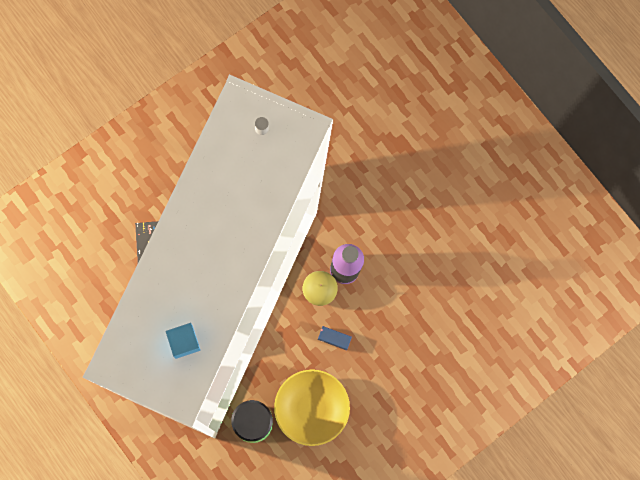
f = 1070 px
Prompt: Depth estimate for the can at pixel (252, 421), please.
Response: The can at pixel (252, 421) has a depth from the camera of 1.93 m.

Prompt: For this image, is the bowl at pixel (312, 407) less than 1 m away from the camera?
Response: No.

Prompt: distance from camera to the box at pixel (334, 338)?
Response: Along the camera's viewing axis, the box at pixel (334, 338) is 2.06 m out.

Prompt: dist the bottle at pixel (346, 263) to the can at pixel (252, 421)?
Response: Taking depth into account, the bottle at pixel (346, 263) and the can at pixel (252, 421) are 0.33 m apart.

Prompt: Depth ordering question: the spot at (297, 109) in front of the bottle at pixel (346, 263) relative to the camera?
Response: Yes.

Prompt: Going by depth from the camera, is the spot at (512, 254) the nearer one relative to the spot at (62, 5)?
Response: Yes.

